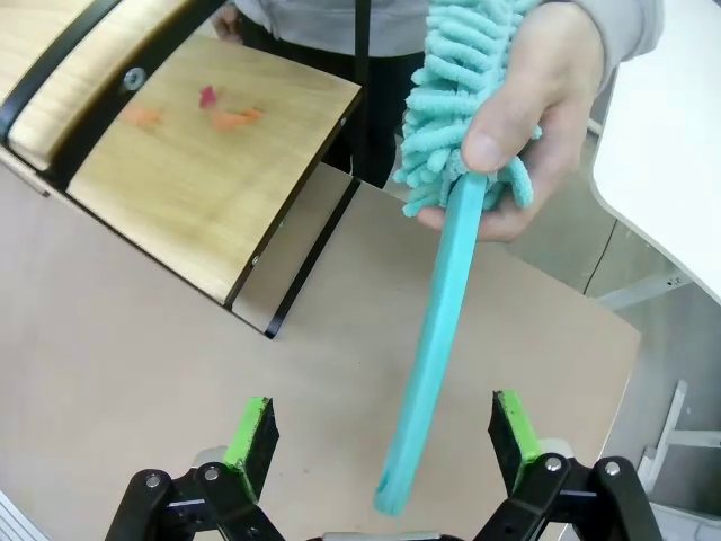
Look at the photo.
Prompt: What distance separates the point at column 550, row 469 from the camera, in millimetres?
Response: roughly 89 millimetres

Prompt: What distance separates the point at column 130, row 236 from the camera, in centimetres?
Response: roughly 27.2 centimetres

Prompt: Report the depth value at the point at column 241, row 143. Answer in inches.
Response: roughly 11.4 inches

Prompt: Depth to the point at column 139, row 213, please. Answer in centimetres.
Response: roughly 27.6 centimetres

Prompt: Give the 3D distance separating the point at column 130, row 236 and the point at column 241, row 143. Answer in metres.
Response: roughly 0.110 metres

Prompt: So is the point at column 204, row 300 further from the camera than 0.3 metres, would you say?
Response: yes

